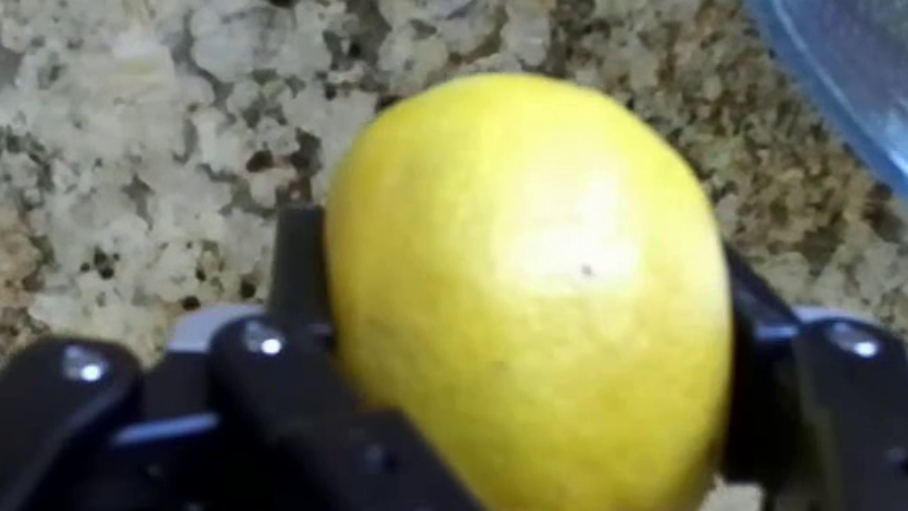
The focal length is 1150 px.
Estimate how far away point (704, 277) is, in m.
0.138
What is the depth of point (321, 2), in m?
0.262
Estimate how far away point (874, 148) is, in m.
0.168
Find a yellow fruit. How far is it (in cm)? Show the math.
Pixel: (523, 250)
Edges: (332, 298), (728, 298)
Span in the image = 728 − 332 = 396 px
True span ≈ 4.7 cm
Distance = focal length × true span ÷ span in the image = 1150 × 4.7 ÷ 396 = 13.6 cm
